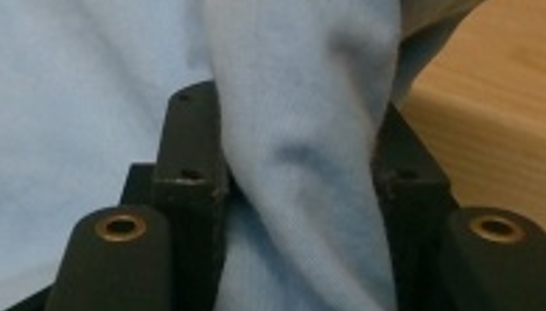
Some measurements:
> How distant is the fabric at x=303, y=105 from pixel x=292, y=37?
It's about 9 millimetres.
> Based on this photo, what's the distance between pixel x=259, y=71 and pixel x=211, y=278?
~27 millimetres
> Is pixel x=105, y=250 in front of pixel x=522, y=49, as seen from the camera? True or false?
True.
